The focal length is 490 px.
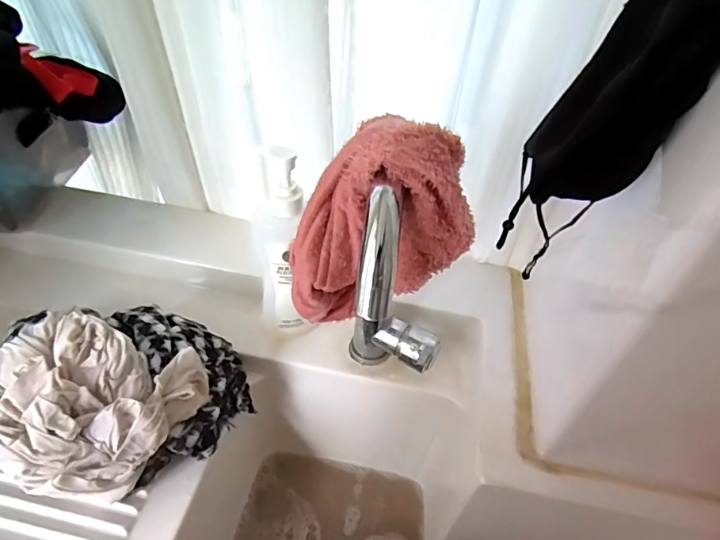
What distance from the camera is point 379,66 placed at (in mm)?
527

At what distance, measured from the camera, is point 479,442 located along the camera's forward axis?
17.92 inches

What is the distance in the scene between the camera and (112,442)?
39.7cm

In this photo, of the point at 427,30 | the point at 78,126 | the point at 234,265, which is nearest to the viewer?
the point at 427,30

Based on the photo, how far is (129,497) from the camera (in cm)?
43.2

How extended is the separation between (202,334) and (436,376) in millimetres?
255

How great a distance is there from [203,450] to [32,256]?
1.171ft

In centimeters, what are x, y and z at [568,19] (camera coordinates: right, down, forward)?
(19.7, -23.7, 45.9)

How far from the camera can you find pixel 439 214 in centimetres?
30.4

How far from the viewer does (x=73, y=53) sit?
1.992ft

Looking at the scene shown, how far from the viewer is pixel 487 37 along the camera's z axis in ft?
1.627

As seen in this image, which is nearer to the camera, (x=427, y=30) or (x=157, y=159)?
(x=427, y=30)

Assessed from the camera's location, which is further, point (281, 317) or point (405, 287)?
point (281, 317)

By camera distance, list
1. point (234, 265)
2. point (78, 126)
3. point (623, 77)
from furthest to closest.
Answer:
point (234, 265) > point (78, 126) > point (623, 77)

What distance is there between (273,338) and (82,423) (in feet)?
0.680

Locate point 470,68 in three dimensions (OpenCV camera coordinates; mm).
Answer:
(118, -216, 522)

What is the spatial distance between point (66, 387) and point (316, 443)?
31.9 cm

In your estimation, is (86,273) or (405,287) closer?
(405,287)

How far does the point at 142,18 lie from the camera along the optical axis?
18.47 inches

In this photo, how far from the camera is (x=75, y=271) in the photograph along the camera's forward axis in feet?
2.054

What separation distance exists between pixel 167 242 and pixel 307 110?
1.235ft

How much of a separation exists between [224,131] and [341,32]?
16.9cm

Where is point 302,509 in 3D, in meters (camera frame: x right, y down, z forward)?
(-0.068, 0.284, 0.578)
